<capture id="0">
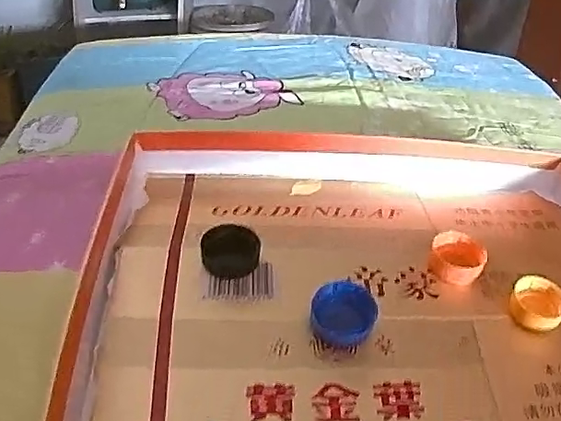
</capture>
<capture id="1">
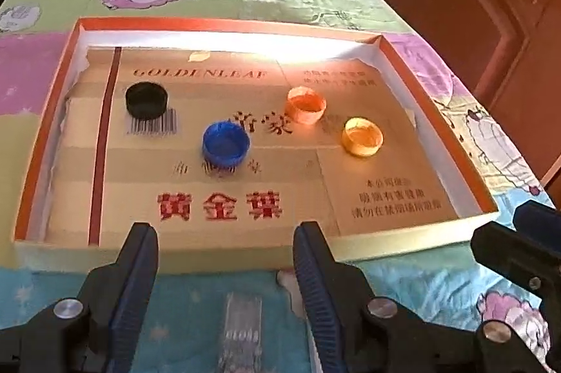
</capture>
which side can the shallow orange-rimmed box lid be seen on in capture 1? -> Left
